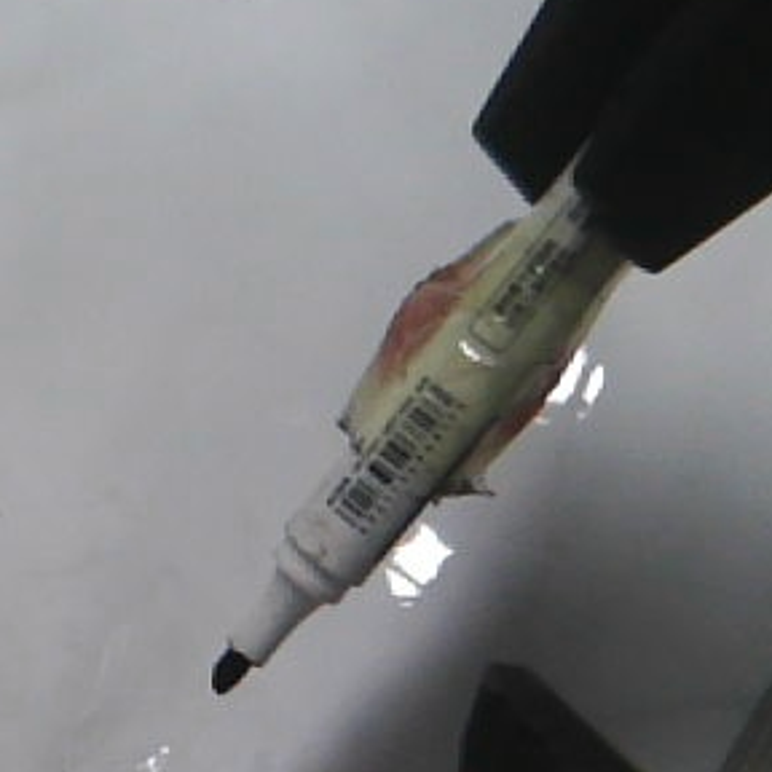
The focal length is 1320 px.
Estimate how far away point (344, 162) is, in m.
0.338
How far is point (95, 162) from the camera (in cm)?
31.1
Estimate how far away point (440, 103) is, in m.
0.360
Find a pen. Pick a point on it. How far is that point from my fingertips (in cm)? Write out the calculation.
Where the fingertips would meet: pixel (187, 754), depth ≈ 11.6 cm
Pen: pixel (478, 344), depth ≈ 17.7 cm
Forward = object depth − fingertip depth = 17.7 − 11.6 = 6.1 cm
Right of the fingertips ≈ 3.9 cm
Down from the fingertips ≈ -3.8 cm
Total distance = √(forward² + right² + down²) = √(6.1² + 3.9² + (-3.8)²) = 8.2 cm
